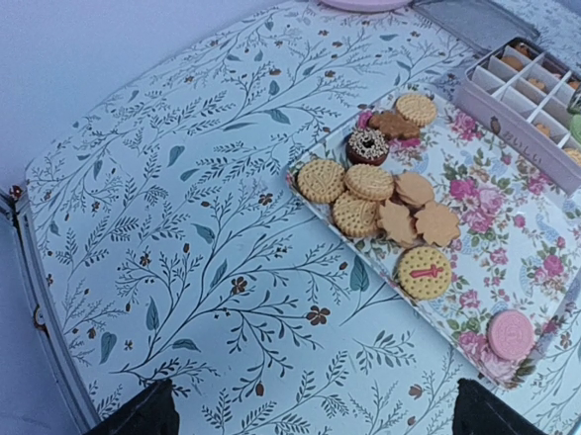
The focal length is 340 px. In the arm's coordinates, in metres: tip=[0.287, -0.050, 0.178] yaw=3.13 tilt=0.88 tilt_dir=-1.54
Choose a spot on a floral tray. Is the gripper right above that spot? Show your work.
Floral tray: pixel (525, 254)
Going straight down, the gripper lands at: (328, 389)
Offset right in the image ≈ 0.194 m
Offset up in the image ≈ 0.106 m
Image right, in the arm's axes = (cos(yaw), sin(yaw)) = (cos(3.13), sin(3.13)) = (-1.000, 0.012)
Image up, in the arm's axes = (-sin(yaw), cos(yaw)) = (-0.012, -1.000)
Move = offset right × image right + offset up × image up = 0.194 × (-1.000, 0.012) + 0.106 × (-0.012, -1.000) = (-0.195, -0.104) m
Target = tip + move = (0.287, -0.050) + (-0.195, -0.104) = (0.092, -0.154) m
Distance to move = √((-0.195)² + (-0.104)²) = 0.221 m
Lined up (within 0.02 m)? 0.221 ≥ 0.02, so no
